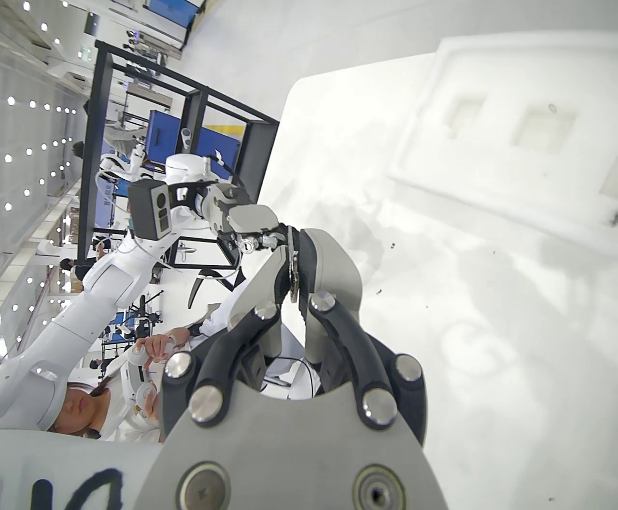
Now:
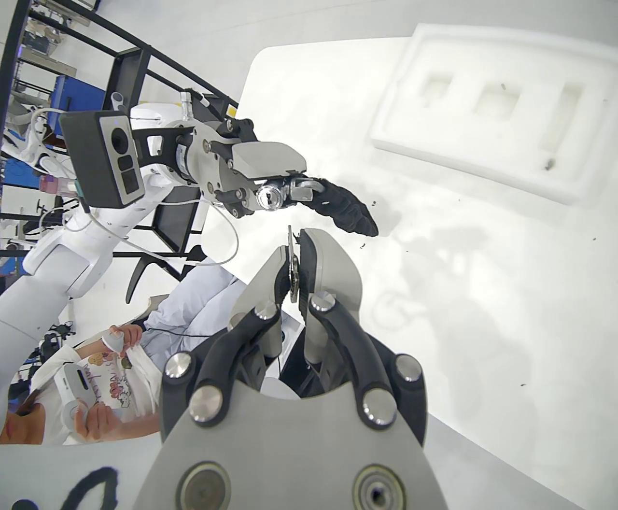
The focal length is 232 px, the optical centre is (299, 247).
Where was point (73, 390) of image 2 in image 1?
[132, 381]
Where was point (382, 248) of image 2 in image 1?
[400, 297]
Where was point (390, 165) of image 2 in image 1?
[412, 203]
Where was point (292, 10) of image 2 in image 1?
[348, 25]
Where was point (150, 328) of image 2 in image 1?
[202, 333]
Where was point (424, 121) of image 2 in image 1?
[448, 156]
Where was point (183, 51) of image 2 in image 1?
[252, 77]
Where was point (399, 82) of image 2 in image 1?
[420, 110]
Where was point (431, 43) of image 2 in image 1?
[460, 60]
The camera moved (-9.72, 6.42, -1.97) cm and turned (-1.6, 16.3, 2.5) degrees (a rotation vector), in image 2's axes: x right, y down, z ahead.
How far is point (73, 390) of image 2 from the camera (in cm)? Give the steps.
Match in image 1: (132, 381)
Lens distortion: too large to triangulate
Estimated depth ≈ 60.9 cm
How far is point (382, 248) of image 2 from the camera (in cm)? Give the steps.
Match in image 1: (400, 297)
Lens distortion: small
With the camera's turn undone = (400, 297) rotated by (1.6, -16.3, -2.5) degrees = (330, 284)
Shift in x = 330 - 382 = -52 px
Pixels from centre = 330 - 299 = 31 px
Depth = (focal length * move right - pixels from centre * move ahead) / shift = (232 * (-9.72) - 31 * (-1.97)) / (-52) = (-2255.04 - (-61.07)) / (-52) = -2193.97 / (-52) = 42.2 cm
